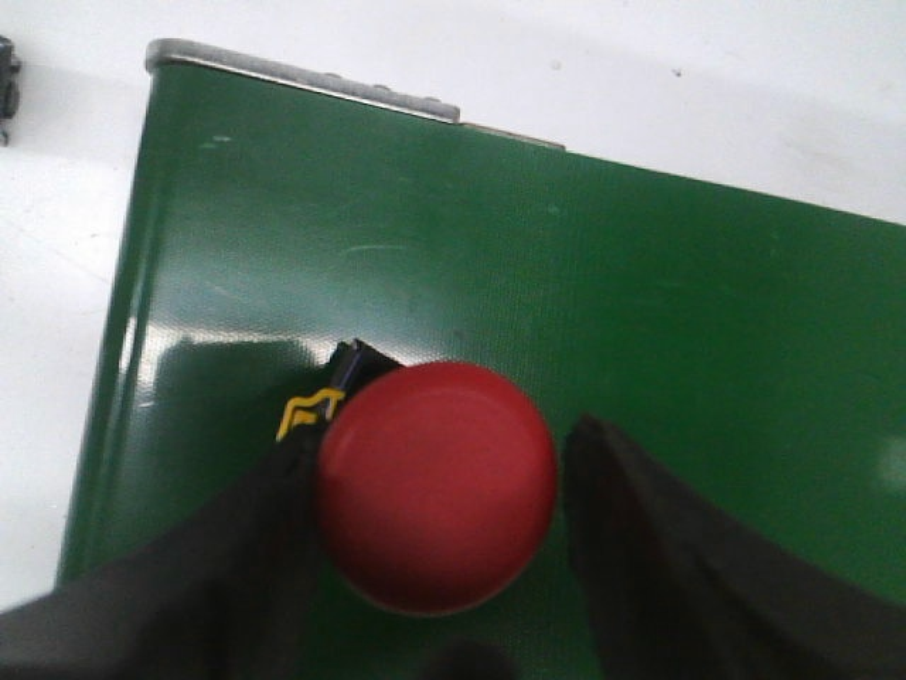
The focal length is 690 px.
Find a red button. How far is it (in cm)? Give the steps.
Pixel: (439, 463)
Opposite edges: (436, 363), (436, 614)
Apparent size = 614 − 363 = 251 px
Real size ≈ 4.0 cm
Distance = focal length × real size / apparent size = 690 × 4.0 / 251 = 11.0 cm
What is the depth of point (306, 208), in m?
0.18
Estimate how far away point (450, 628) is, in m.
0.18
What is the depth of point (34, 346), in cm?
22.3
